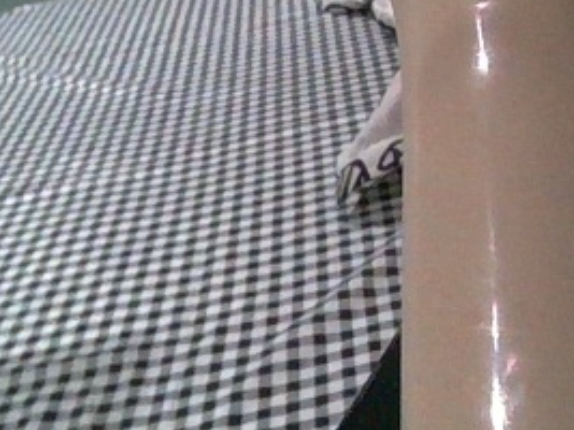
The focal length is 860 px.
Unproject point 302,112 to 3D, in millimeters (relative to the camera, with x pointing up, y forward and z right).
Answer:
(113, 952, 18)

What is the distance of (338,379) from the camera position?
619 mm

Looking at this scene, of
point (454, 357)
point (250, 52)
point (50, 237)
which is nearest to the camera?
point (454, 357)

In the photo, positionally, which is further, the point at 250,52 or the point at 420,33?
the point at 250,52

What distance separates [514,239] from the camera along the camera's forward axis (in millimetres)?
74

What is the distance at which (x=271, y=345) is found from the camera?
0.669 m

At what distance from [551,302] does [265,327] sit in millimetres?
619

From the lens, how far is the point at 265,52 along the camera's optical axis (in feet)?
3.575

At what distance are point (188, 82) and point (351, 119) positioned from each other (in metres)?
0.256

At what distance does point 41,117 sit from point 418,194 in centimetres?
106.6

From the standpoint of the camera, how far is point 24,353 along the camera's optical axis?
73.9 centimetres

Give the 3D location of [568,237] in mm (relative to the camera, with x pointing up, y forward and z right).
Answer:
(-2, 74, 25)

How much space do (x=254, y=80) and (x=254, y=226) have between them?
0.293 m

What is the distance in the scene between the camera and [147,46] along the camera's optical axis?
47.10 inches

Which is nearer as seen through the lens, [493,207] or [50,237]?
[493,207]

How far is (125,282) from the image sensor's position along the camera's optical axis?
0.786 m

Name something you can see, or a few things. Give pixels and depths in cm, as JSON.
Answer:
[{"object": "long beige plastic handle", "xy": [521, 183], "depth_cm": 7.6}]

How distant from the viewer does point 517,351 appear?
0.071m
